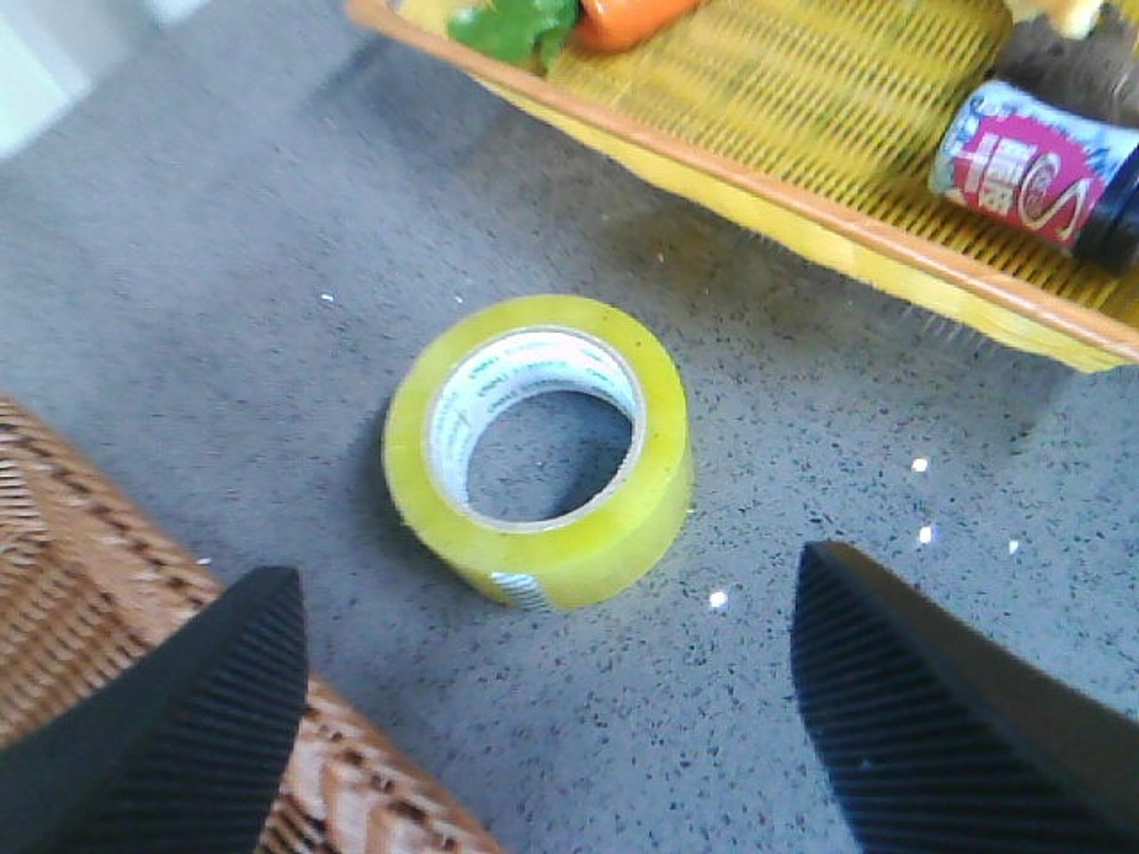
### What's the camera depth reading for the yellow wicker tray at column 796, row 116?
0.402 m.

### How far off is the tape at column 524, row 347 from whoever took this picture?
Around 0.343 m.

### Estimate depth: the toy carrot at column 595, row 31.
It's 0.430 m away.

### What is the Euclidean distance between the toy carrot at column 595, row 31 and the yellow wicker tray at column 796, row 116?
Looks like 0.108 m.

